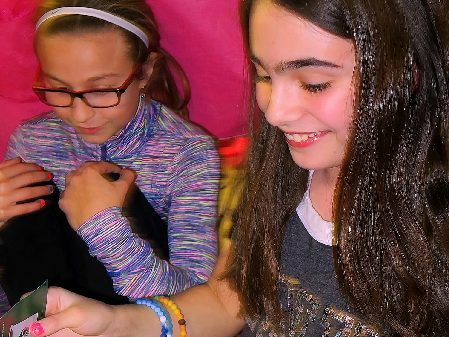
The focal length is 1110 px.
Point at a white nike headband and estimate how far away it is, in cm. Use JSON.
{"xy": [94, 15], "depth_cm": 160.2}
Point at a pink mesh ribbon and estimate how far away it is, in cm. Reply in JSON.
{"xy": [9, 1], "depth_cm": 165.6}
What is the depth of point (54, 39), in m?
1.610
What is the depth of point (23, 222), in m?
1.623
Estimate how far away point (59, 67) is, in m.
1.610
